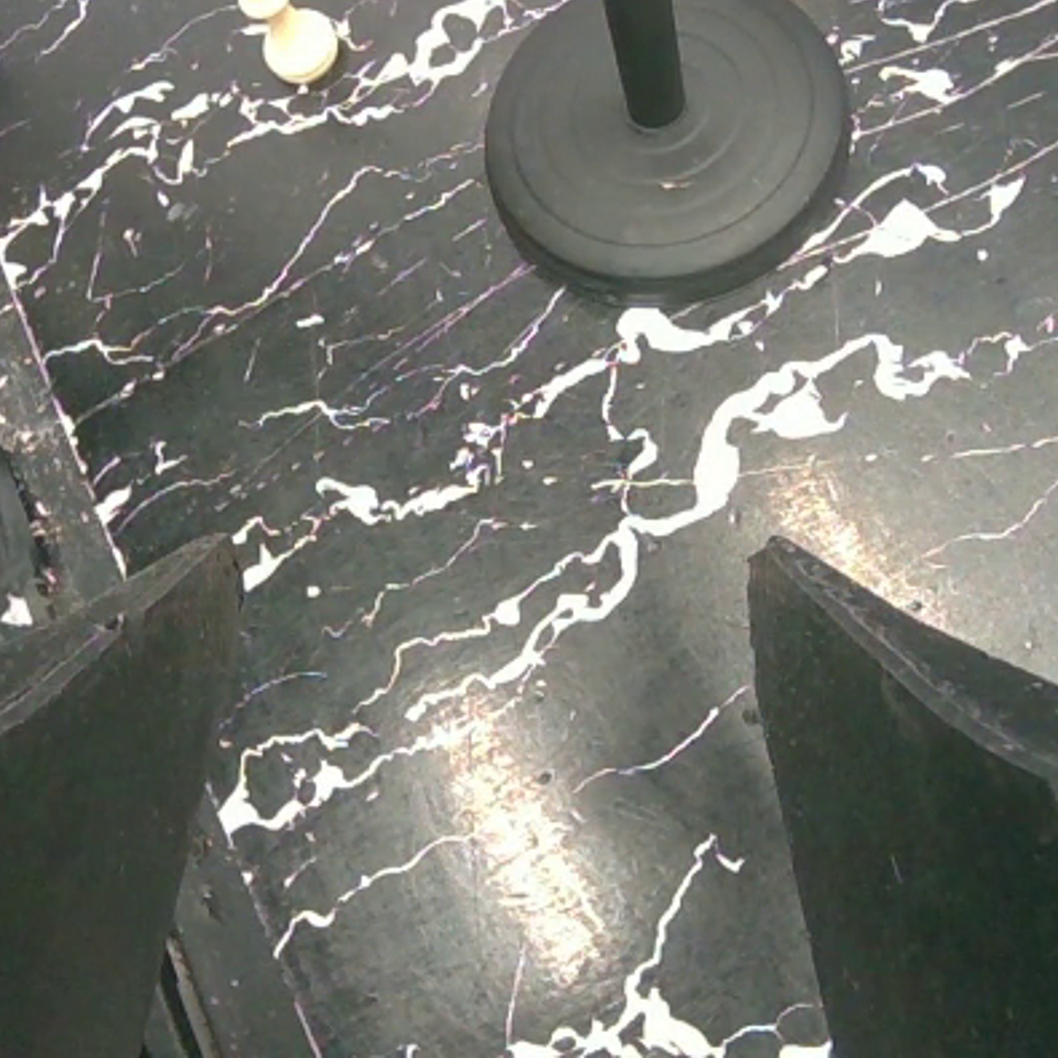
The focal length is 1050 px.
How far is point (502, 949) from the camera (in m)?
0.273
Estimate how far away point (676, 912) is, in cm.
26.6
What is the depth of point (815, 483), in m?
0.286
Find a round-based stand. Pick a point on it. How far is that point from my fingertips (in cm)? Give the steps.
Where the fingertips would meet: pixel (489, 565), depth ≈ 14.9 cm
Round-based stand: pixel (678, 212), depth ≈ 30.5 cm
Forward = object depth − fingertip depth = 30.5 − 14.9 = 15.6 cm
Right of the fingertips ≈ 5.3 cm
Down from the fingertips ≈ -8.1 cm
Total distance = √(forward² + right² + down²) = √(15.6² + 5.3² + (-8.1)²) = 18.4 cm
